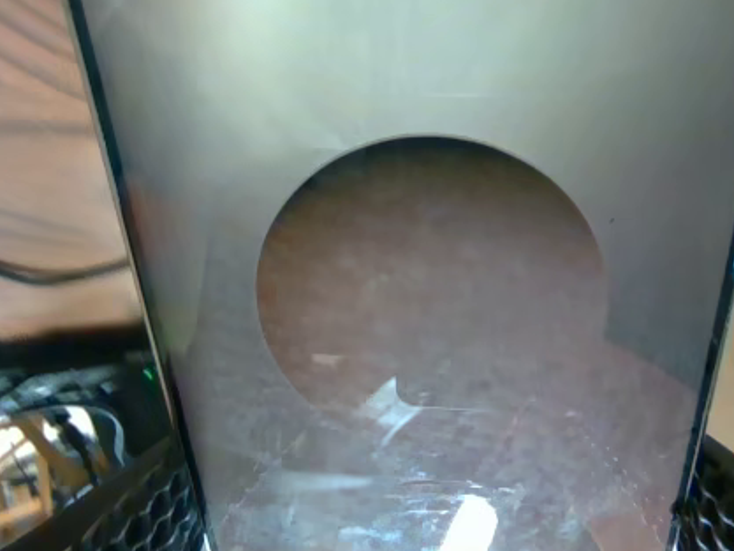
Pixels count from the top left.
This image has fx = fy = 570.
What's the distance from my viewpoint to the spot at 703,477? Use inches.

2.9 inches

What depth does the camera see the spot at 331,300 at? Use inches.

3.2 inches

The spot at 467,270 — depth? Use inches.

3.0 inches

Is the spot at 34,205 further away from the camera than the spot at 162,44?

yes

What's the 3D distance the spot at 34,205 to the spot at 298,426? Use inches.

9.4 inches

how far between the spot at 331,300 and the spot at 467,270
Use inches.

0.8 inches

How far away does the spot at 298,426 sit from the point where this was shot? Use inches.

3.5 inches

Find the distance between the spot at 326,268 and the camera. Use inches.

3.1 inches

